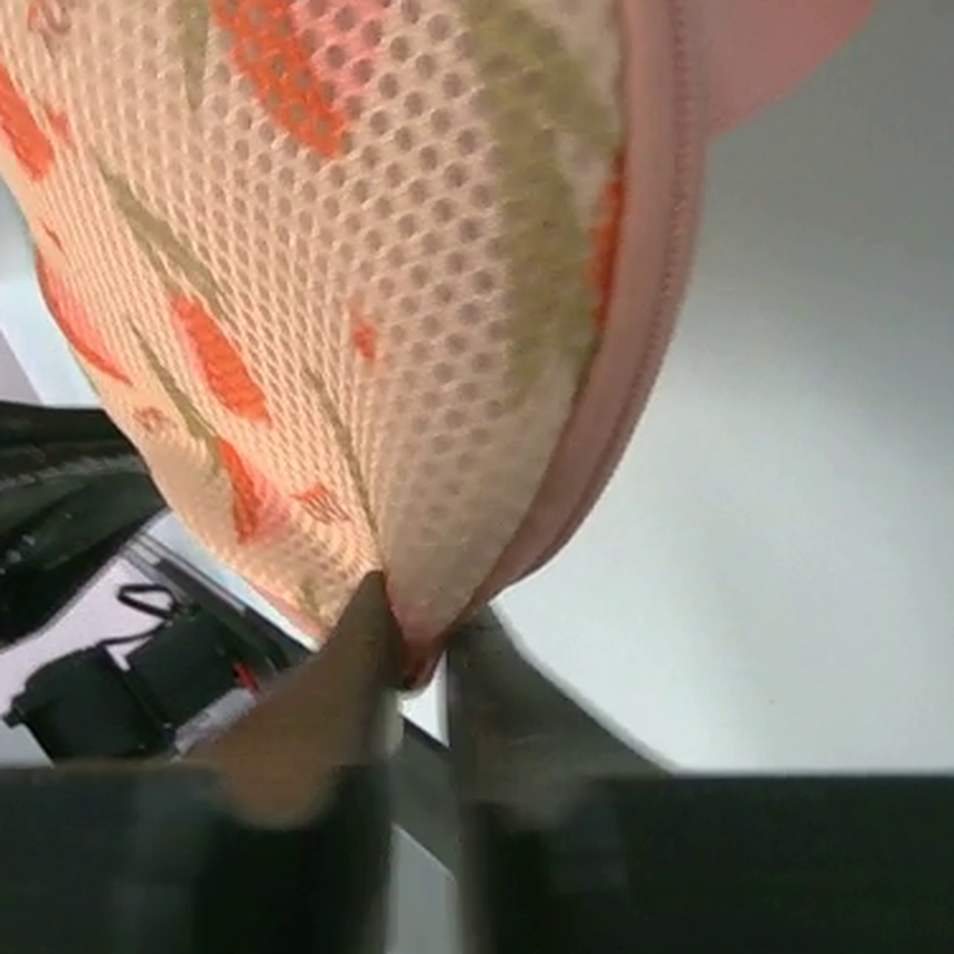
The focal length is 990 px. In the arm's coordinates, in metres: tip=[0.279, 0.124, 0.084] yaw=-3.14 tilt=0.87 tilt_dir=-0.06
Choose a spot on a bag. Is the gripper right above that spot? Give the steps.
Bag: at (346, 133)
Spot straight below the gripper: (750, 334)
Gap right in the picture ≈ -0.004 m
Gap up in the picture ≈ 0.072 m
Picture right, in the arm's axes = (cos(yaw), sin(yaw)) = (cos(-3.14), sin(-3.14)) = (-1.000, -0.002)
Picture up, in the arm's axes = (-sin(yaw), cos(yaw)) = (0.002, -1.000)
Move = gap right × picture right + gap up × picture up = -0.004 × (-1.000, -0.002) + 0.072 × (0.002, -1.000) = (0.004, -0.072) m
Target = tip + move = (0.279, 0.124) + (0.004, -0.072) = (0.283, 0.052) m
Length of the move = √(0.004² + (-0.072)²) = 0.072 m
Lined up (within 0.02 m)? 0.072 ≥ 0.02, so no
